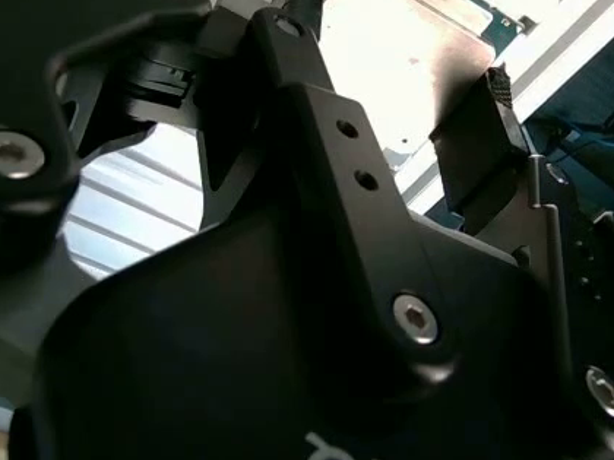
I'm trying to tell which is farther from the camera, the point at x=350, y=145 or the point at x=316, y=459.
The point at x=350, y=145, by depth.
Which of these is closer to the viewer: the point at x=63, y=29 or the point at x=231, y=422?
Closer: the point at x=231, y=422
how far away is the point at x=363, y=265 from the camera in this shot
I'd say 7.4 centimetres.
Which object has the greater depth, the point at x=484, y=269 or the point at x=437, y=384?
I think the point at x=484, y=269.
